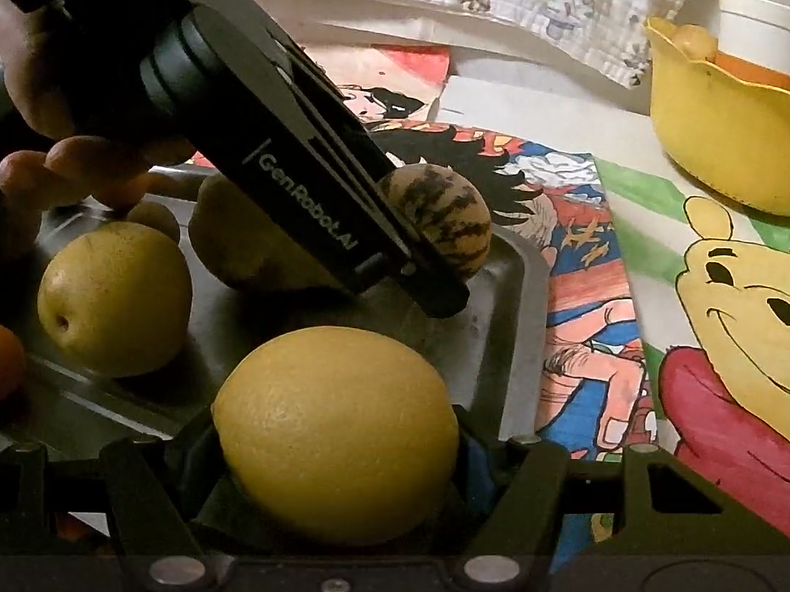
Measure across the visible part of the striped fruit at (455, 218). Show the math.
Actual size ≈ 4.7 cm
Edges: (403, 165), (488, 252)
Apparent size = √((488 − 403)² + (252 − 165)²) = 122 px
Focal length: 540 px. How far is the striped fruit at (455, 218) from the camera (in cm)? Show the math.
Distance from the camera = focal length × actual size ÷ apparent size = 540 × 4.7 ÷ 122 = 20.8 cm
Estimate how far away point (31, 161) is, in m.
0.145
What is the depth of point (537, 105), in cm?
43.7
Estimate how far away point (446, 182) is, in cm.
20.1
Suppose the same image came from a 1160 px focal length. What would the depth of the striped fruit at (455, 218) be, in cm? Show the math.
Distance from the camera = focal length × actual size ÷ apparent size = 1160 × 4.7 ÷ 122 = 44.7 cm
